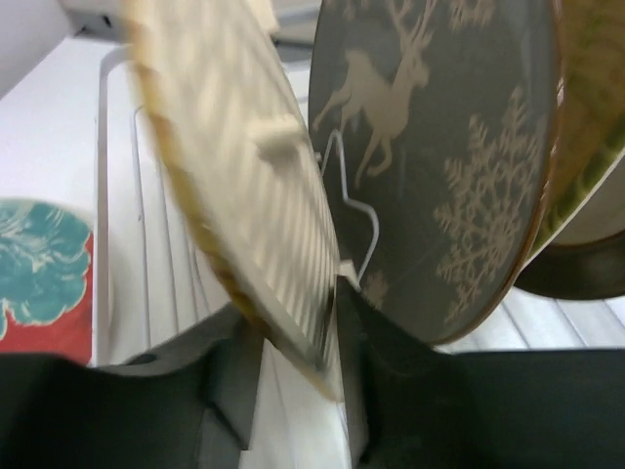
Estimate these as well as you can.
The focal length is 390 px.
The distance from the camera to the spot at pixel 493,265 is 13.5 centimeters.
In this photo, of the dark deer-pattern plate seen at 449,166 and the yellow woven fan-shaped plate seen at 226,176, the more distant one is the dark deer-pattern plate.
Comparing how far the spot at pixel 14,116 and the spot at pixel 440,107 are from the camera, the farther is the spot at pixel 14,116.
